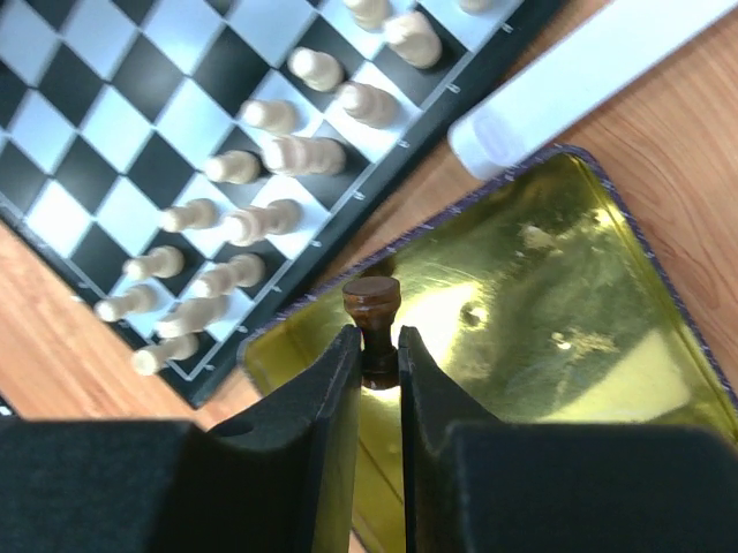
**Question:** How far does the point at (602, 248) lie from the point of view of this shot? Reply in plain English.
**Answer:** Looks like 218 millimeters.

**Question:** From the camera, how far is the point at (579, 385)? Reply in plain English.
**Answer:** The point at (579, 385) sits about 239 millimeters away.

**Question:** Please estimate how far the point at (579, 385) lies from the point at (271, 78). Reply in plain English.
**Answer:** Looks like 208 millimeters.

**Question:** Given 100 millimeters, is the point at (262, 304) nearer the camera than that? (yes/no)
**Answer:** No.

**Question:** I need to know if the point at (203, 406) is closer than 200 millimeters to the camera. (yes/no)
**Answer:** No.

**Question:** The point at (375, 115): less than 400 millimeters from camera? (yes/no)
**Answer:** Yes.

**Question:** please estimate depth for the point at (175, 272)
Reply in plain English.
**Answer:** That's 263 millimeters.

